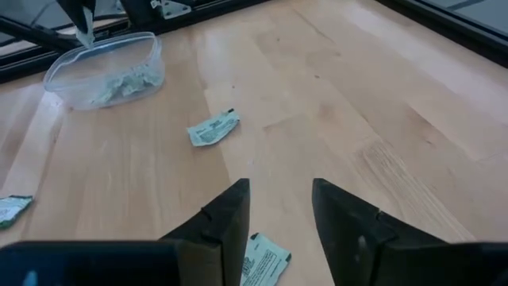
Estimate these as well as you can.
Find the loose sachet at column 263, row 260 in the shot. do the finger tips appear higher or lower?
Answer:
higher
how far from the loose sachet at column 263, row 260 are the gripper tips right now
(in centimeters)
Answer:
9.5 centimeters
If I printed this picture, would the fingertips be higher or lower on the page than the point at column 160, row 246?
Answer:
higher
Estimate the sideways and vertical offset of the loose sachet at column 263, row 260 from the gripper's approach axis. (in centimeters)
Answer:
left by 0.5 centimeters, down by 8.3 centimeters
